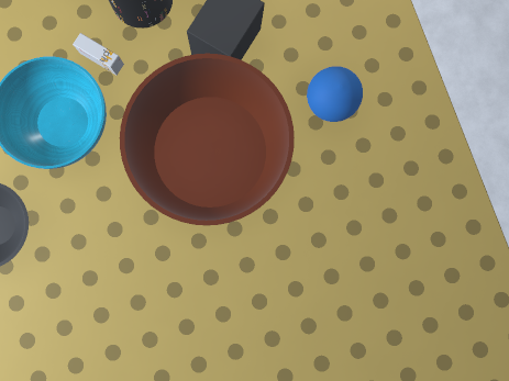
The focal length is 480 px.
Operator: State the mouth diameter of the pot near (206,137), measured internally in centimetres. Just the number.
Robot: 16.3
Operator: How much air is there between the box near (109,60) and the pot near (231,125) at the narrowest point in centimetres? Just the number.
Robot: 6.4
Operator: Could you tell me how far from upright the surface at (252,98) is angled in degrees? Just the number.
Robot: 17
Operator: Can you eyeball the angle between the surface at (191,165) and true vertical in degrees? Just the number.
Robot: 90
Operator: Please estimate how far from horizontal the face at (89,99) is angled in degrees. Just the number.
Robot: 45
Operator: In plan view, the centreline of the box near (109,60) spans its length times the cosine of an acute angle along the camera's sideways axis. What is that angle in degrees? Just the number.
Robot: 31
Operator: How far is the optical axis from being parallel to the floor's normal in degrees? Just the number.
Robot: 6
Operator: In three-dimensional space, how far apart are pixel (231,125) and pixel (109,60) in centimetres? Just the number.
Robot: 15.6
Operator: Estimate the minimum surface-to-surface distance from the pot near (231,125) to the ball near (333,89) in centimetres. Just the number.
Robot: 4.1
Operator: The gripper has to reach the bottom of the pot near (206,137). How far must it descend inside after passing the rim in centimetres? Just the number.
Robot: 8.2
